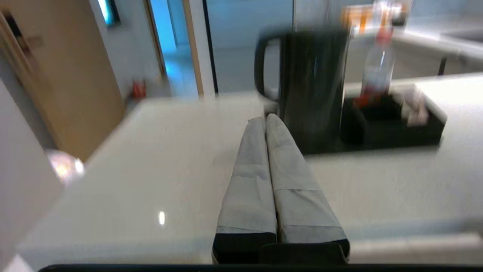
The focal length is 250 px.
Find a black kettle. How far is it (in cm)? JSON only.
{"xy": [312, 49], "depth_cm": 46.9}
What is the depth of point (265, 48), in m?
0.504
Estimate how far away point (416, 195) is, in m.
0.423
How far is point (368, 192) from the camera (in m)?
0.437
